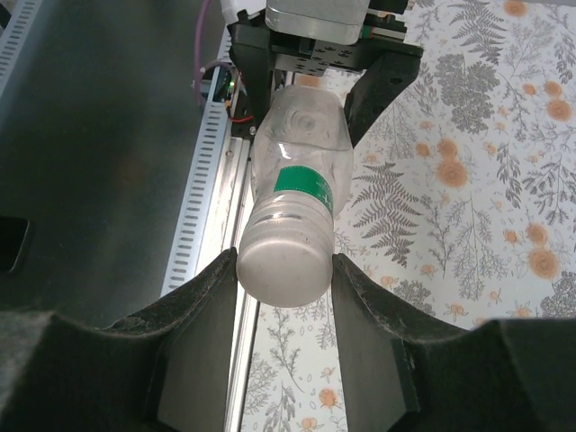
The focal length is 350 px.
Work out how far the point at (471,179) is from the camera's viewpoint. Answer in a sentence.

In this image, the depth of the point at (471,179) is roughly 52.4 centimeters.

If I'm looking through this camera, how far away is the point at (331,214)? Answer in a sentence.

From where the picture was taken, the point at (331,214) is about 17.1 centimeters away.

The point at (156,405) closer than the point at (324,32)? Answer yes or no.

Yes

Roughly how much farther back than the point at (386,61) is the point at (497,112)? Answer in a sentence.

The additional distance from the camera to the point at (497,112), beyond the point at (386,61), is 36.5 centimeters.

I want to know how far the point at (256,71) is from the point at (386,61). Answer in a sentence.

The segment joining the point at (256,71) and the point at (386,61) has a length of 7.8 centimeters.

